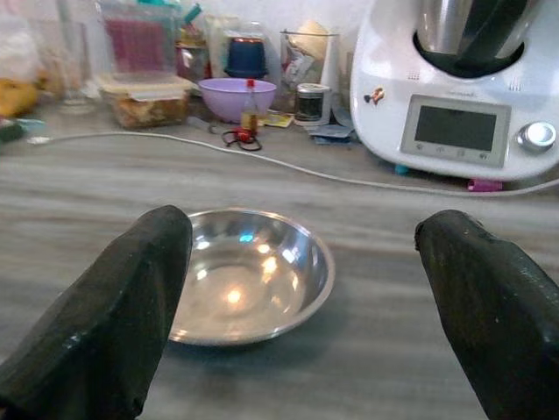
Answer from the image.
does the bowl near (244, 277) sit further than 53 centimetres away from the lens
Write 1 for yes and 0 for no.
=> 0
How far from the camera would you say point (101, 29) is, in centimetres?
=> About 61.9 centimetres.
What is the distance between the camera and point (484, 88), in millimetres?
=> About 441 millimetres.
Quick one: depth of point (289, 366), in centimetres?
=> About 19.9 centimetres.
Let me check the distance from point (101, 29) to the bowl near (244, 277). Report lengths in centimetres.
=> About 59.0 centimetres.
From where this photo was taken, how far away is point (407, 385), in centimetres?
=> About 19.3 centimetres.
